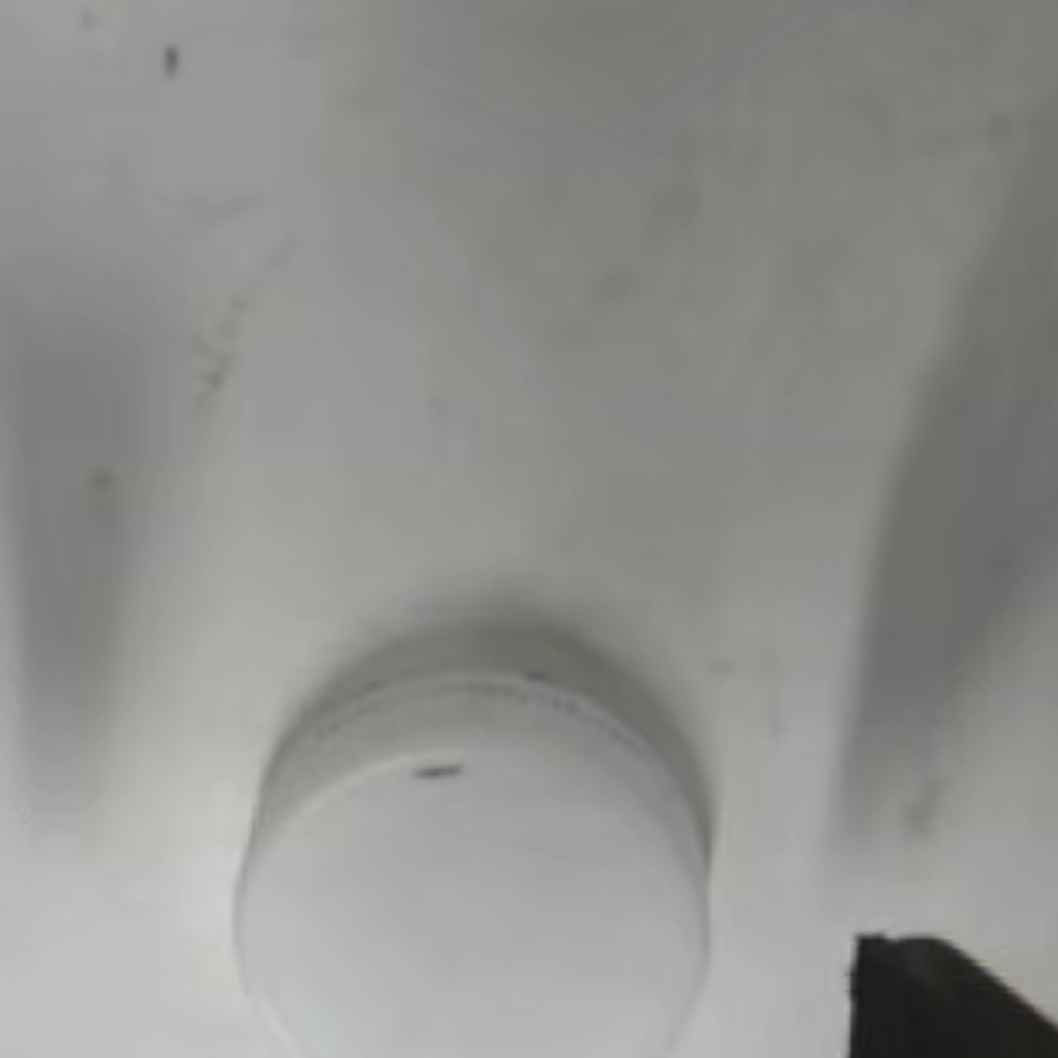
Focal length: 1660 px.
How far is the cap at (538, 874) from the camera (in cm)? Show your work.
True size ≈ 3.9 cm
Edges: (239, 874), (709, 874)
Apparent size = 709 - 239 = 470 px
Distance = focal length × true size / apparent size = 1660 × 3.9 / 470 = 13.8 cm
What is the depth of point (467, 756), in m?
0.134
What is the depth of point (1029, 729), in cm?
13.3
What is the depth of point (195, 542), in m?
0.132
